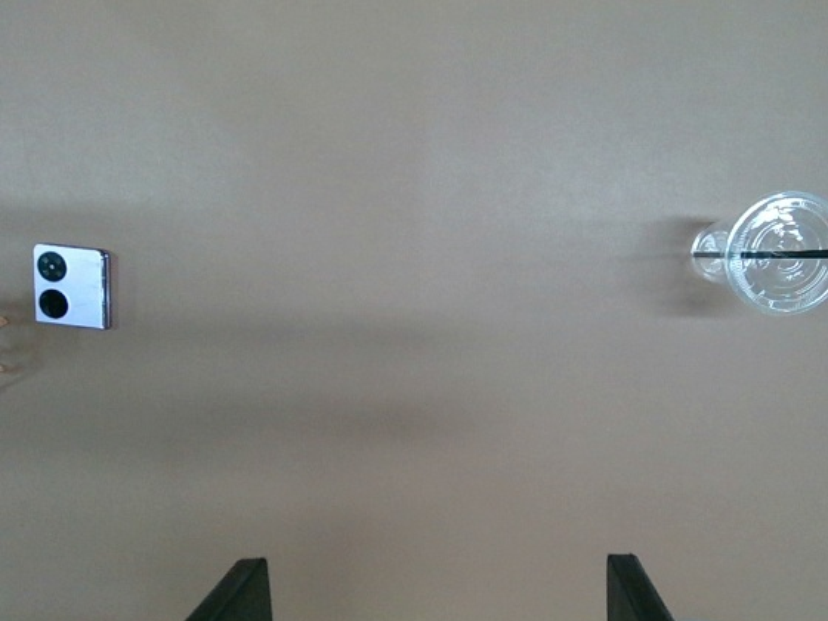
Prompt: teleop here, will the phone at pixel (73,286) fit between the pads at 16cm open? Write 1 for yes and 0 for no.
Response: 1

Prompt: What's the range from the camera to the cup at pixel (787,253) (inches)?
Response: 17.9in

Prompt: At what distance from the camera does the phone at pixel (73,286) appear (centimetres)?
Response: 60.7cm

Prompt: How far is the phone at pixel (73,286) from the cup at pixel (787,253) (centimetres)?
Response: 69.7cm

